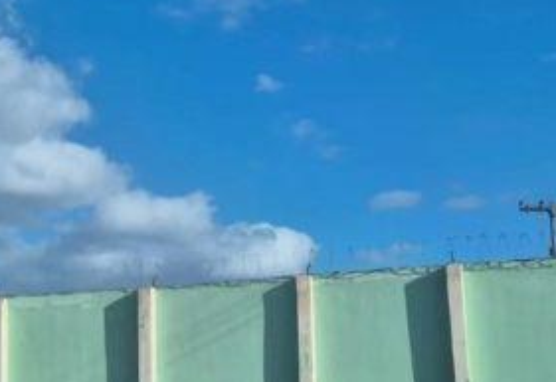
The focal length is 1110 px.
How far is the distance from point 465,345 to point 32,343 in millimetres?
7255

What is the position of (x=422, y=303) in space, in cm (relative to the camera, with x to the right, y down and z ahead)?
(221, 174, 1717)

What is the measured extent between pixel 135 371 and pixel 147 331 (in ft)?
2.25

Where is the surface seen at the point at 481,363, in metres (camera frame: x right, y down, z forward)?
(3.04, 2.58, 16.76)

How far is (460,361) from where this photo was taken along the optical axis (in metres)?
16.6

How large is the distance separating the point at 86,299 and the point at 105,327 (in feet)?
2.00

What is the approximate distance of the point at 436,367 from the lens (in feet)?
55.4

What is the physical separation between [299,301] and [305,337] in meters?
0.56

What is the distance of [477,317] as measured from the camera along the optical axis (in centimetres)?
1692

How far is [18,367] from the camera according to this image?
61.2 ft

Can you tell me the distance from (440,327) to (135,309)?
499 centimetres

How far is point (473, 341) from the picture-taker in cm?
1684

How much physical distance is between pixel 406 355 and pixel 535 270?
91.0 inches

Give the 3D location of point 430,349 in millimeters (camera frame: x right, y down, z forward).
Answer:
(2309, 2411, 16977)

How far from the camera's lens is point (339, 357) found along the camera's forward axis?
17.3 metres

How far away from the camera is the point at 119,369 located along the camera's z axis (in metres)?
18.2

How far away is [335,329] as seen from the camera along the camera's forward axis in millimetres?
17422

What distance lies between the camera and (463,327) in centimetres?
1675
